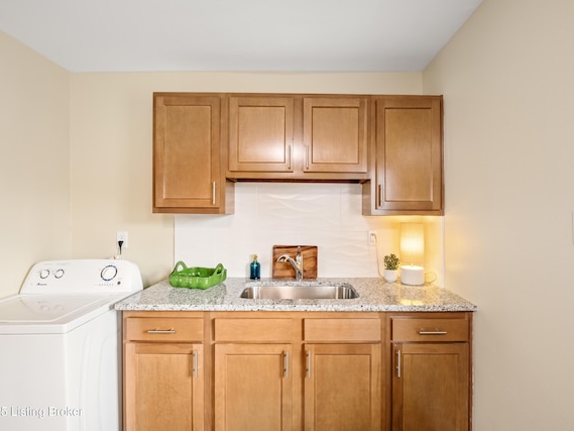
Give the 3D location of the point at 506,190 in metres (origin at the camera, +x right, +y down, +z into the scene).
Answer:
(0.98, -0.11, 1.31)

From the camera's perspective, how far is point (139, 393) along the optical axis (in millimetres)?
1630

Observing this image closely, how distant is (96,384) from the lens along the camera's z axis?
1.51 meters

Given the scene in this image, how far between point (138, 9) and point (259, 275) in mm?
1737

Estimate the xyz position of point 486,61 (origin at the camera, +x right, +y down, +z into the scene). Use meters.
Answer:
(0.98, -0.76, 1.46)

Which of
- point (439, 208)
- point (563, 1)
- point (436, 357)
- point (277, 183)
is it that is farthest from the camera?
point (277, 183)

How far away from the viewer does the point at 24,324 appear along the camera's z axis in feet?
4.36

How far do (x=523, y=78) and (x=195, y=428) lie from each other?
2.27m

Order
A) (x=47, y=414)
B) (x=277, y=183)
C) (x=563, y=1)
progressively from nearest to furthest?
(x=563, y=1) < (x=47, y=414) < (x=277, y=183)

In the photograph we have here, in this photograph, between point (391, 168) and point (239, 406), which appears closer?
point (239, 406)

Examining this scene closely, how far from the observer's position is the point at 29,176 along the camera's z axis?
1.93 meters

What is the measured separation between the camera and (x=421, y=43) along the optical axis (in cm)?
187

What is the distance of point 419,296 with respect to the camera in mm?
1747

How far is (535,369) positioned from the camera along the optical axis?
45.2 inches

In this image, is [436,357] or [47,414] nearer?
[47,414]

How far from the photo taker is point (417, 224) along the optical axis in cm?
210

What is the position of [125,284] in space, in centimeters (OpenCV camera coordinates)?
(-100, 43, 190)

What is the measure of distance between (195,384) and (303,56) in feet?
6.87

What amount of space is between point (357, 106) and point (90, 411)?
7.14ft

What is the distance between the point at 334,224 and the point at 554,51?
1.48 meters

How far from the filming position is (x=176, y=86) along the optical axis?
2.27 meters

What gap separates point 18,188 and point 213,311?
55.2 inches

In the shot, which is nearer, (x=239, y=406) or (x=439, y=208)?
(x=239, y=406)
